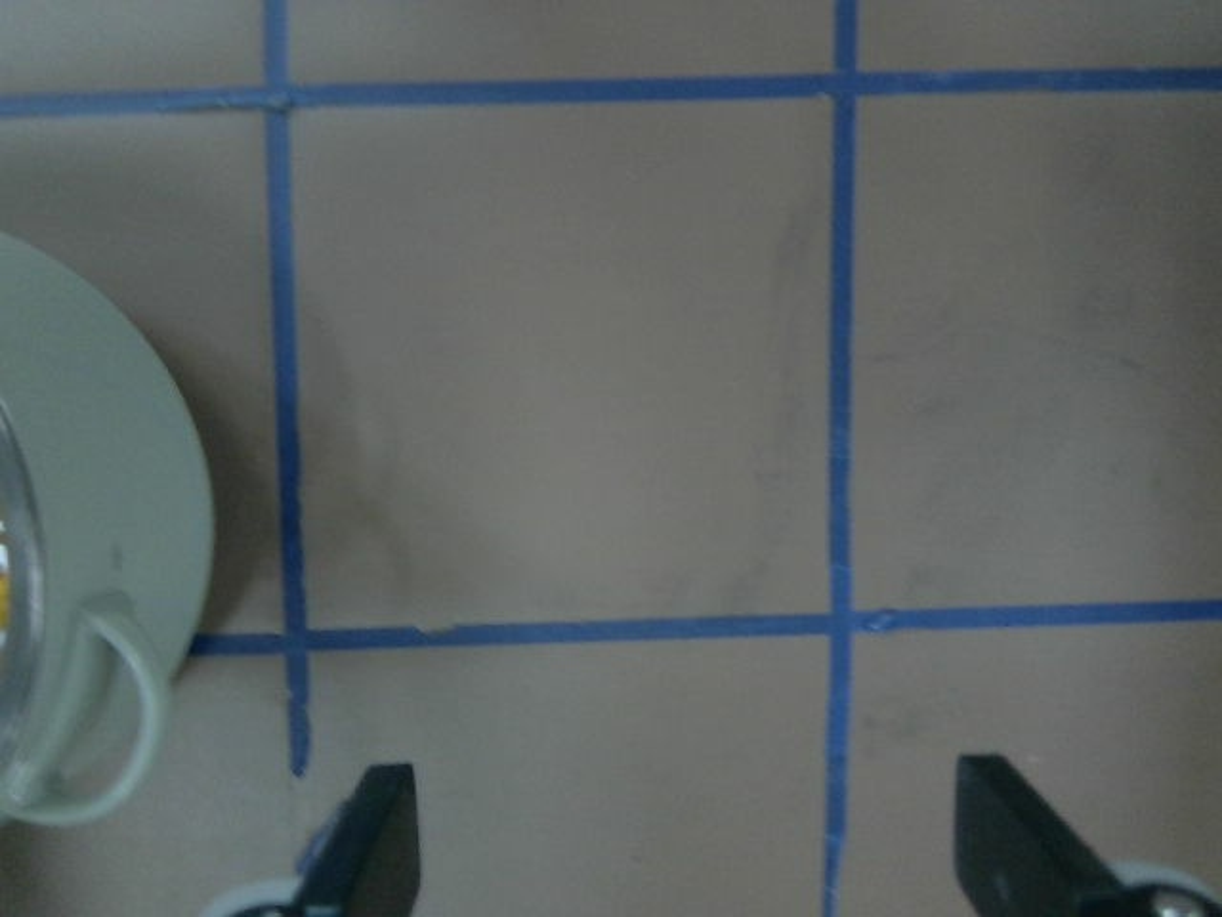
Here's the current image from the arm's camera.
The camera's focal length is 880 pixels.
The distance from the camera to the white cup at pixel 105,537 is 295mm.
